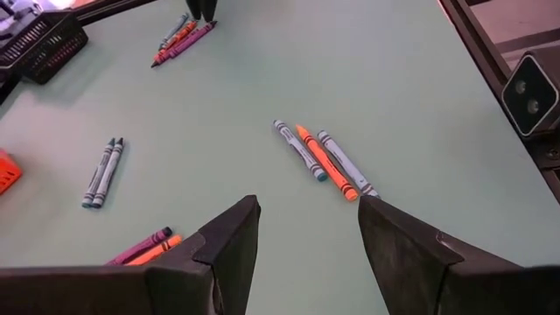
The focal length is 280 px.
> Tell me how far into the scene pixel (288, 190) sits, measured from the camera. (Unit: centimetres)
24.6 cm
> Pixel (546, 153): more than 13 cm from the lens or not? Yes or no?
yes
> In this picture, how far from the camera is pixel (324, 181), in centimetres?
24.0 cm
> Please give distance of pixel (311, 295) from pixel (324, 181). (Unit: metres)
0.089 m
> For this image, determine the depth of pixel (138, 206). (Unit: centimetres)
28.5 cm
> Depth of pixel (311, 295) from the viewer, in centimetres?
19.8 cm
